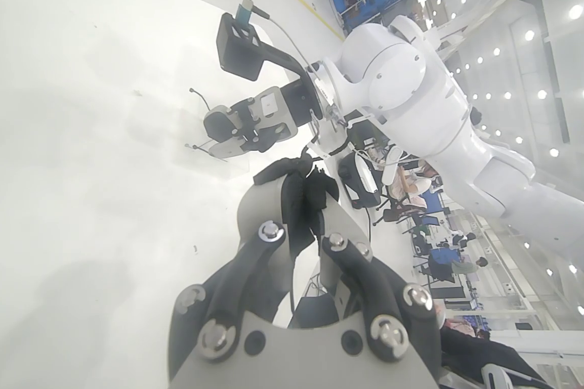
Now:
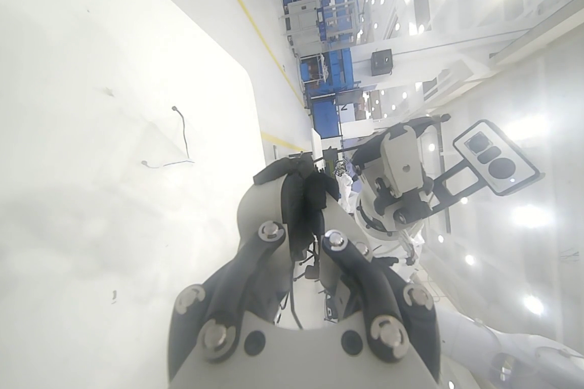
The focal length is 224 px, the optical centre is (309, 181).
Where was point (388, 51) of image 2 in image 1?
out of view
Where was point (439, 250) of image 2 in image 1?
[552, 166]
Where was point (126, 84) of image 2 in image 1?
[149, 81]
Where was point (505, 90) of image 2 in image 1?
out of view
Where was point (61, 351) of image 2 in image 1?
[170, 286]
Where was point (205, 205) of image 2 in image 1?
[252, 170]
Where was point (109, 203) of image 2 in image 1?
[168, 182]
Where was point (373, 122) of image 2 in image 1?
[438, 30]
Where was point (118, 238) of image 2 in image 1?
[184, 207]
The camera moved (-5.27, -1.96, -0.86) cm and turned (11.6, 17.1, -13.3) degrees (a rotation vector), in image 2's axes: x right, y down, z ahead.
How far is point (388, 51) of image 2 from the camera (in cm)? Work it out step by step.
Match in image 1: out of view, so can't triangulate
Estimated depth: about 516.4 cm
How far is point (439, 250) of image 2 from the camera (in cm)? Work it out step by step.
Match in image 1: (552, 166)
Lens distortion: small
Without the rotation = (552, 166) rotated by (-11.6, -17.1, 13.3) degrees = (437, 249)
Disparity in x = 437 - 439 = -2 px, too small to triangulate
Estimated depth: about 600.6 cm
